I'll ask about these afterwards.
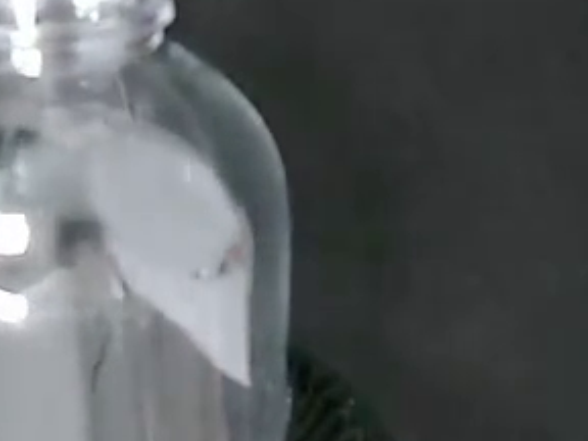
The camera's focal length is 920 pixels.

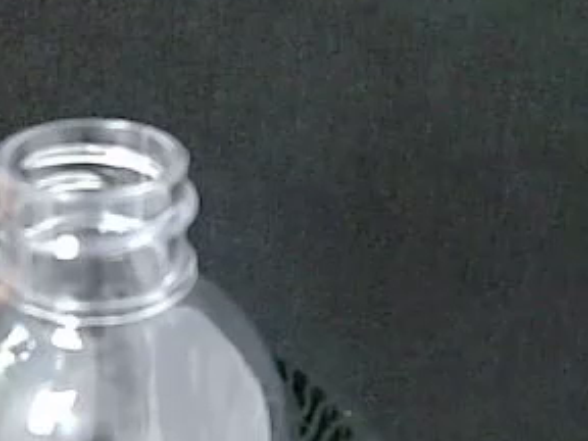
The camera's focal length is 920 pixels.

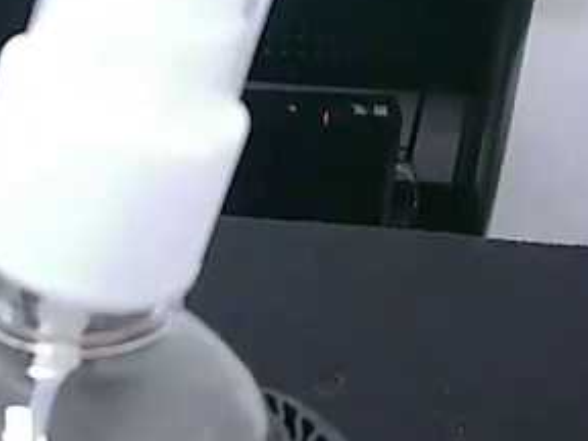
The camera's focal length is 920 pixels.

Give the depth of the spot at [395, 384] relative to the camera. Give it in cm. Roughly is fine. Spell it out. Twenty-four centimetres.
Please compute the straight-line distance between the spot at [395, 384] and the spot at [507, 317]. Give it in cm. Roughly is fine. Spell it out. Five centimetres.
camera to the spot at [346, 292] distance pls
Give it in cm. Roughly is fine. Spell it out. Twenty-seven centimetres.
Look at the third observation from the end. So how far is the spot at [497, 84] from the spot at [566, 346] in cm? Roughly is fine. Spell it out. Four centimetres.
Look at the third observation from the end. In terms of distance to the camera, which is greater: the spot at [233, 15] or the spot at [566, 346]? The spot at [566, 346].
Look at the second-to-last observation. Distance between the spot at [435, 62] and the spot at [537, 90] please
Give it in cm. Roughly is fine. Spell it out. Three centimetres.
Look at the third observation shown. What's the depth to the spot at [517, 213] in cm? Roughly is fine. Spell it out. One hundred fifty-eight centimetres.
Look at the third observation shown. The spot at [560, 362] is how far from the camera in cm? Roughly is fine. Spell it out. Twenty-five centimetres.
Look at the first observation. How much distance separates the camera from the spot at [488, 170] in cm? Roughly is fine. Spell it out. Thirteen centimetres.
